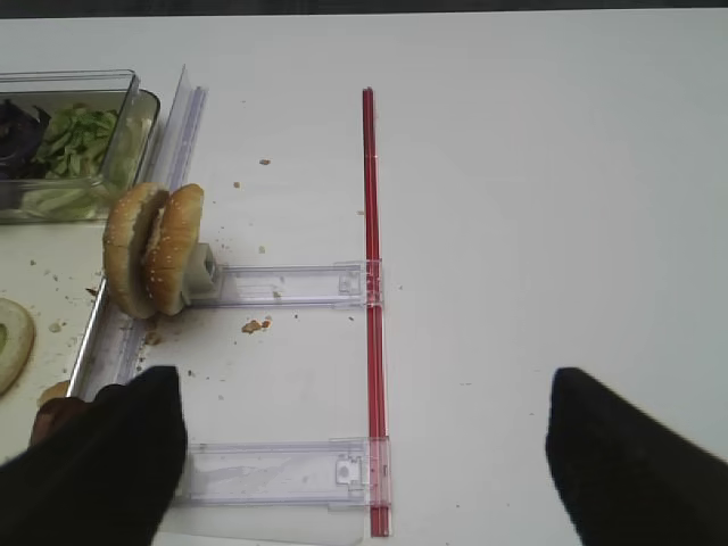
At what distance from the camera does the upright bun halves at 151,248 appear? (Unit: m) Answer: 0.340 meters.
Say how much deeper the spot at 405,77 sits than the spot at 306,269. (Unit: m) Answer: 0.144 meters.
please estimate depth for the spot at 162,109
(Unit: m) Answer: 0.528 meters.
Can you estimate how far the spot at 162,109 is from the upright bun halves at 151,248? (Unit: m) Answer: 0.239 meters.
